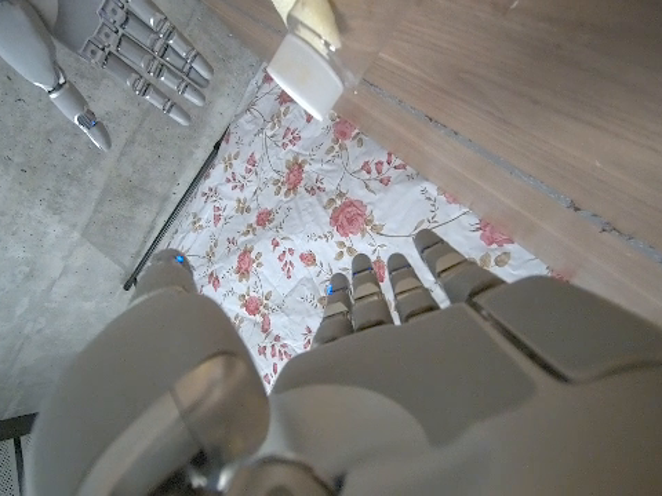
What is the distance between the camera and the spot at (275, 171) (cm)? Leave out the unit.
78.9
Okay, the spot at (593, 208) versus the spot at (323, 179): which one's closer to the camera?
spot at (593, 208)
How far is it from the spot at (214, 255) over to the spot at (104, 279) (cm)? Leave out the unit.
49.5
